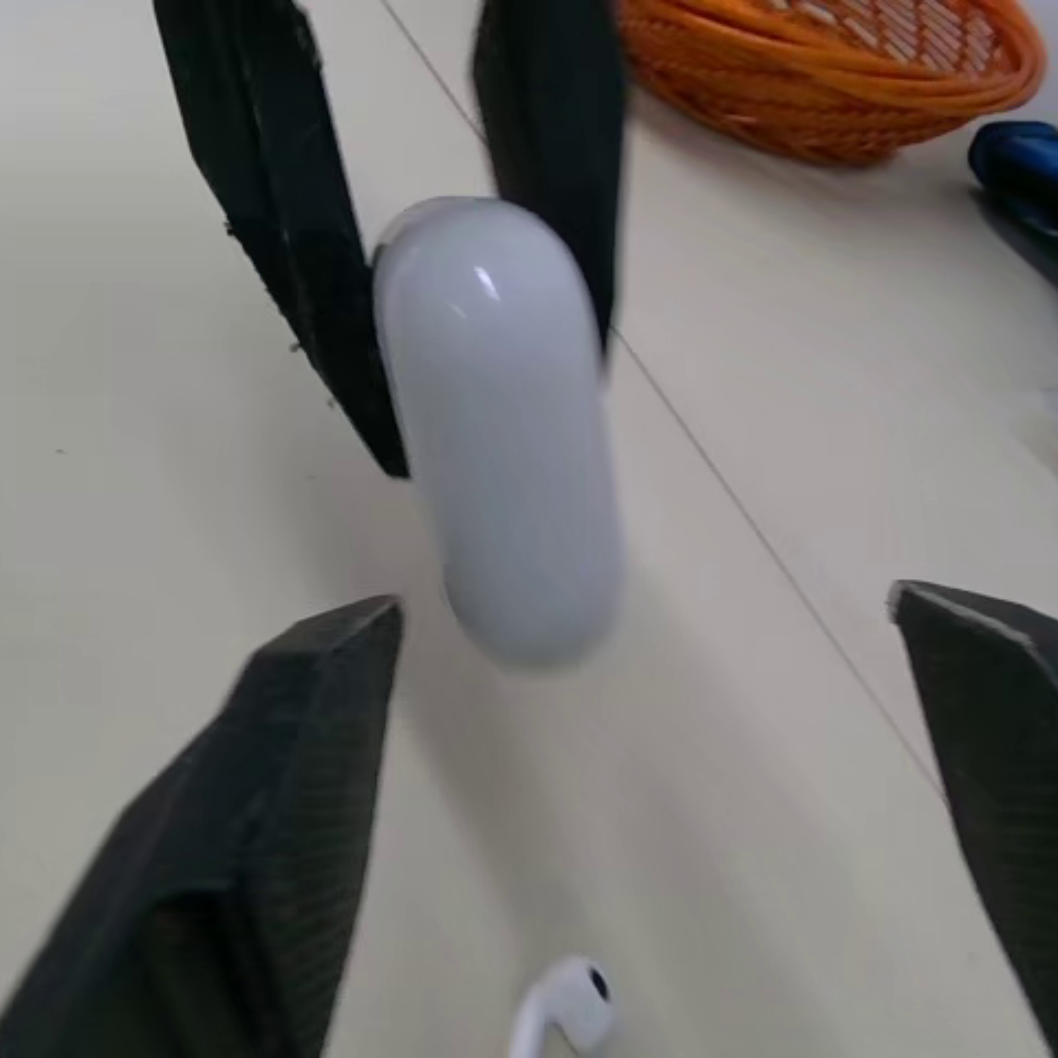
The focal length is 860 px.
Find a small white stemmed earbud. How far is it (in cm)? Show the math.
Position in the image: (571, 1001)
Endpoints: (519, 1010), (611, 1002)
Apparent span = sqrt((611 - 519)^2 + (1010 - 1002)^2) = 92 px
Physical span ≈ 2.1 cm
Depth = focal length * physical span / apparent span = 860 * 2.1 / 92 = 19.6 cm
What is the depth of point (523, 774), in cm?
21.7
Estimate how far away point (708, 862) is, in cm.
22.0
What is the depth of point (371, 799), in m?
0.09
